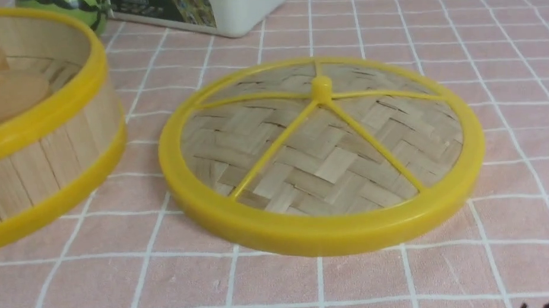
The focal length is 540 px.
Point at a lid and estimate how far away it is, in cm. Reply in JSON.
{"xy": [321, 151], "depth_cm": 33.6}
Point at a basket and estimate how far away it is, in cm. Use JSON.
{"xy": [21, 170], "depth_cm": 30.5}
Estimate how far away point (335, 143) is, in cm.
34.0
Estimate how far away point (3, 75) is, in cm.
32.1
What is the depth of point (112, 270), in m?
0.303
